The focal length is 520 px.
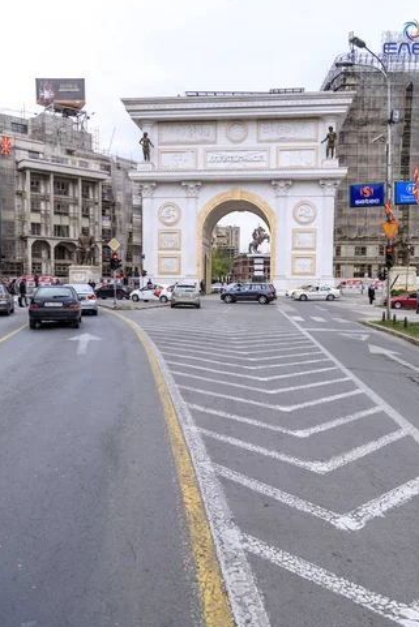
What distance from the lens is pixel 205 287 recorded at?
50.1 m

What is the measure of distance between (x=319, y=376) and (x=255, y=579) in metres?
6.30

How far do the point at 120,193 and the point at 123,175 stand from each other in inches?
109

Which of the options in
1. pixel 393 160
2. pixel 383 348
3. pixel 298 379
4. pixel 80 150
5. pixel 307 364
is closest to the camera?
pixel 298 379

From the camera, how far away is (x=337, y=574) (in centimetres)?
285

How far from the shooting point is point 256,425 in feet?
18.5

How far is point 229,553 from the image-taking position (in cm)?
303

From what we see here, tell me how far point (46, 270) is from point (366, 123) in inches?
1716

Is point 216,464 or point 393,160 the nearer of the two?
point 216,464

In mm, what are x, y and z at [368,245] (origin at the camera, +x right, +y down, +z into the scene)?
(19882, -8468, 64135)

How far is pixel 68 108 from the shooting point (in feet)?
249

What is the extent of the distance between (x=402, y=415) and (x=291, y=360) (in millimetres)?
4177

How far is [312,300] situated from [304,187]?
36.6 feet

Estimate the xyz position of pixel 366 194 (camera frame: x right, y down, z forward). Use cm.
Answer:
(1275, -966, 4183)

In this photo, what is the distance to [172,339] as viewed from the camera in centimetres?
1363

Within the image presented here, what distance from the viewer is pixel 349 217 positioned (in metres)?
61.4

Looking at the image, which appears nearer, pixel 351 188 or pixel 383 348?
pixel 383 348

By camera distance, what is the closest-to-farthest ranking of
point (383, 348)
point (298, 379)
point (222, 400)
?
point (222, 400), point (298, 379), point (383, 348)

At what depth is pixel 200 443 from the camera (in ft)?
16.3

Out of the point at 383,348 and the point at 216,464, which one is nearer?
the point at 216,464

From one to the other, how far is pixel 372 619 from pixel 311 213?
4619cm

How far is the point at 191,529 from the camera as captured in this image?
3299 mm

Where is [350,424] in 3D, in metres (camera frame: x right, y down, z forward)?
(1.61, 1.27, 5.87)
